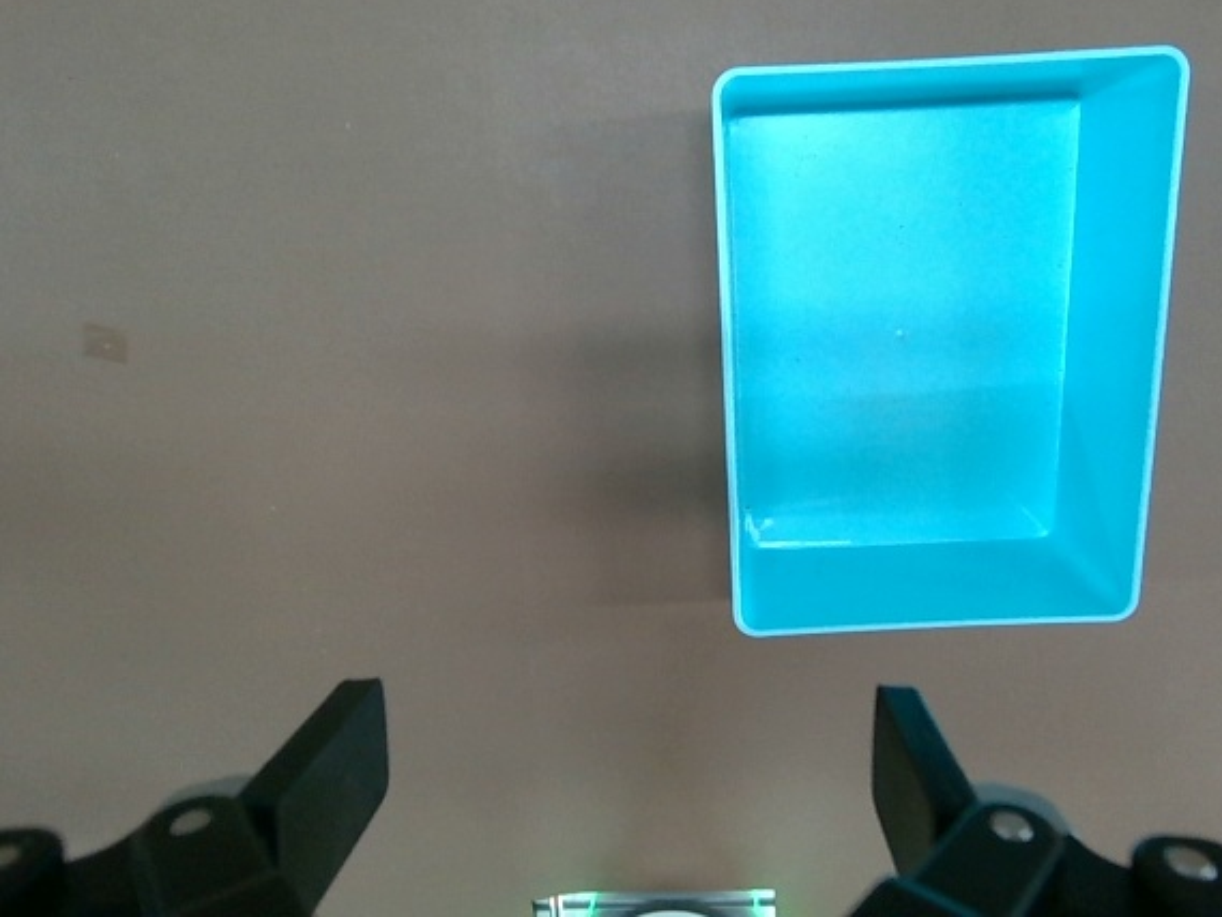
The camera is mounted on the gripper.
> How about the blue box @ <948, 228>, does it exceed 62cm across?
no
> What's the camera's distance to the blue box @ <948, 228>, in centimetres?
53.8cm
